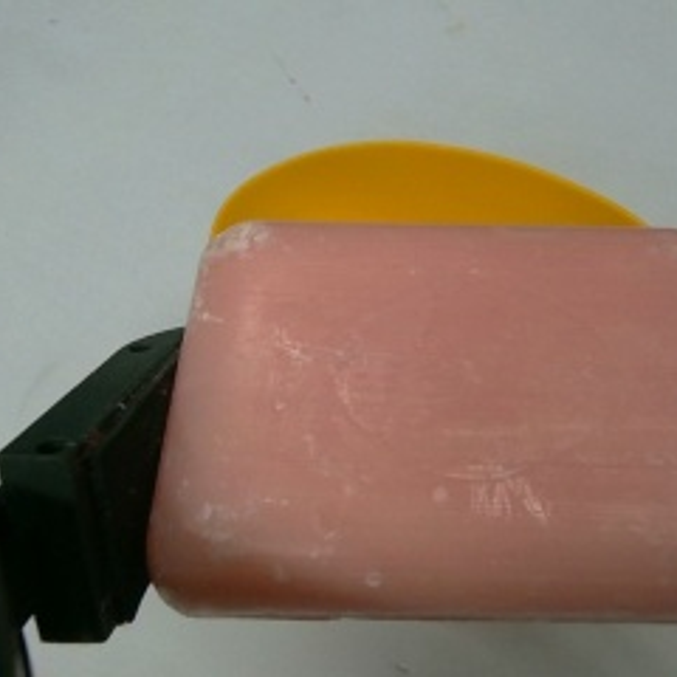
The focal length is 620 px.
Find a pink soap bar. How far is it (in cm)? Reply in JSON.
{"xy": [472, 444], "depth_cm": 6.9}
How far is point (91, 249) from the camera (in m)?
0.237
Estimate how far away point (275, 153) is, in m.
0.243
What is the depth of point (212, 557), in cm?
6.4
